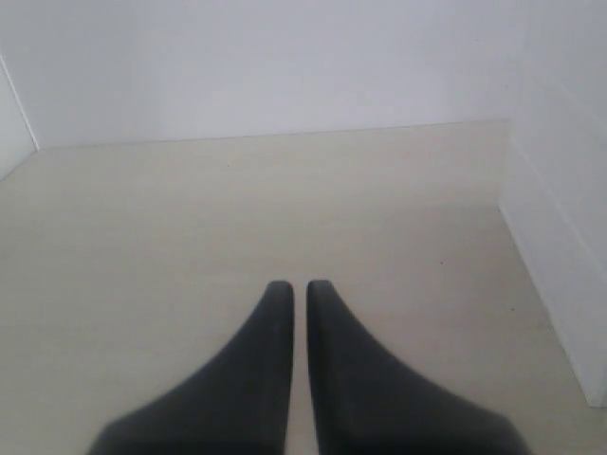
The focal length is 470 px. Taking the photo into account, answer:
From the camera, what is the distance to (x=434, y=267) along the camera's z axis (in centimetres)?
40.5

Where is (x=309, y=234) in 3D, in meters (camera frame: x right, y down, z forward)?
(0.008, 0.028, 0.460)

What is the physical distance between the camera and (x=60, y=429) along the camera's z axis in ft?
0.988

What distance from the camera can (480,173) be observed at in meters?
0.534

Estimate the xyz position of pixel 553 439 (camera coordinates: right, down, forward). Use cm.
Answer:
(14.5, 13.4, 27.1)

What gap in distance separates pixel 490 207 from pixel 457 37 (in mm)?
238

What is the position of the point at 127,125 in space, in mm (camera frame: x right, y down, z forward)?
(-248, -115, 669)

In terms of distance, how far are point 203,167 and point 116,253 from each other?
183 mm

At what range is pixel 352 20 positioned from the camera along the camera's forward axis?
57.8 cm

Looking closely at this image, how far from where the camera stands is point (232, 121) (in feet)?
2.166

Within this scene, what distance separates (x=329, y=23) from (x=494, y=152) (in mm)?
258

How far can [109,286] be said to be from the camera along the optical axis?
16.47 inches

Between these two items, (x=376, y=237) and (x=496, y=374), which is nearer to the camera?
(x=496, y=374)

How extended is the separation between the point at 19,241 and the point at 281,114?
1.151ft

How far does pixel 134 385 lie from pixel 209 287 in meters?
0.102

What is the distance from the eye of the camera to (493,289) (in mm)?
377

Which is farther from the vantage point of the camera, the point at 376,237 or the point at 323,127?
the point at 323,127

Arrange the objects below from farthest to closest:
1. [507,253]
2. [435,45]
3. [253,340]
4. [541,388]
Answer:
[435,45] > [507,253] > [541,388] > [253,340]

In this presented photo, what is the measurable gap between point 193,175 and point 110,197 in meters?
0.100

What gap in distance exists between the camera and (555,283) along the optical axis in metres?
0.348

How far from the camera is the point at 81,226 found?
50.9 cm

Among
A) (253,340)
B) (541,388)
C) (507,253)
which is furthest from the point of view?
(507,253)

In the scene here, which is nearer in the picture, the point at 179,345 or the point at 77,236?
the point at 179,345
